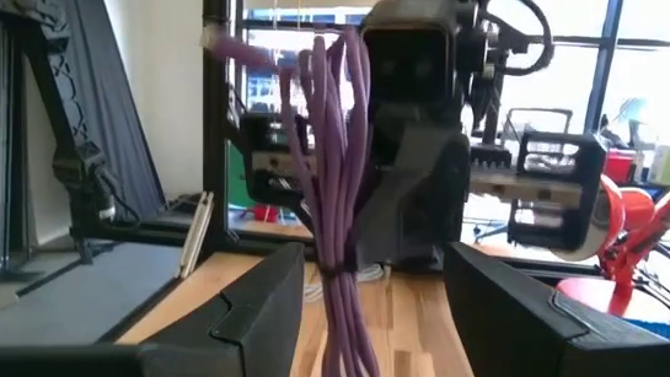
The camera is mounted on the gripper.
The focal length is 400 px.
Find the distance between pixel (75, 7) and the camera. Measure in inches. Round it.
98 in

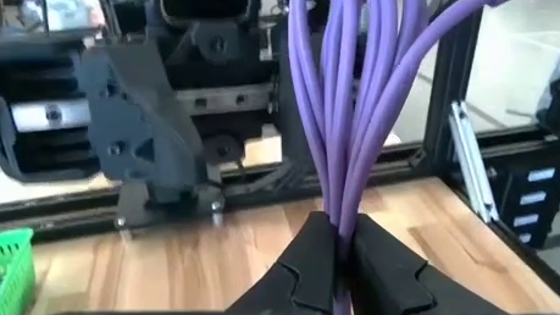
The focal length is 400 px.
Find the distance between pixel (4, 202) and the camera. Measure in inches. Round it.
20 in

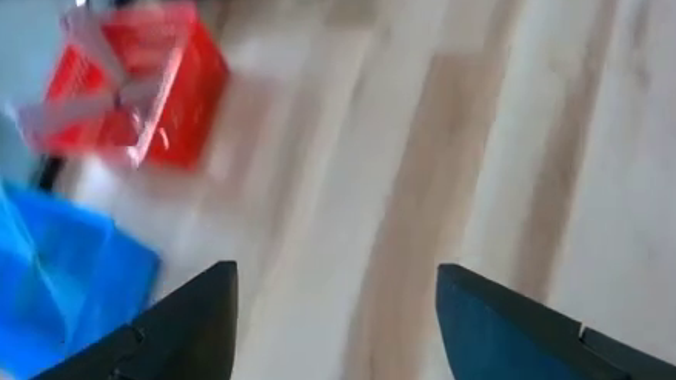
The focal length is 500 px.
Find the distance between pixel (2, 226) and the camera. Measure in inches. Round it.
14 in

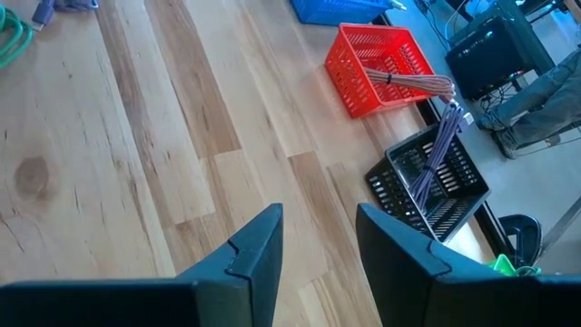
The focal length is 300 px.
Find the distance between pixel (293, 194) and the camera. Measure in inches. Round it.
12 in

